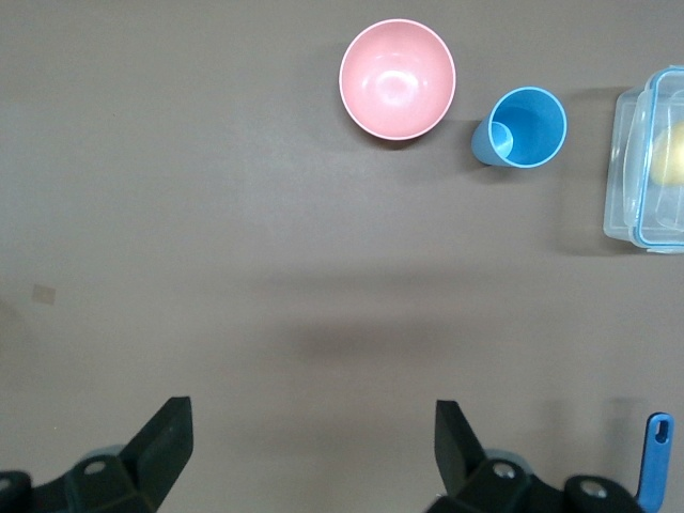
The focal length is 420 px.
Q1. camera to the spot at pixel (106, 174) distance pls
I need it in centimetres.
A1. It's about 53.9 centimetres away.

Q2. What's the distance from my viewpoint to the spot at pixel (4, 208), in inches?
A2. Its depth is about 21.4 inches.

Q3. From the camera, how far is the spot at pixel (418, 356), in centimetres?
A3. Looks like 56.9 centimetres.

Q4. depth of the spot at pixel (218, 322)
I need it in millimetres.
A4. Roughly 562 millimetres.

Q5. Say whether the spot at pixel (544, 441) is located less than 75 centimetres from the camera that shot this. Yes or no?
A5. Yes

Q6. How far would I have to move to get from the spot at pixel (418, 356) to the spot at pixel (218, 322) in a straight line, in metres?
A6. It's about 0.277 metres.

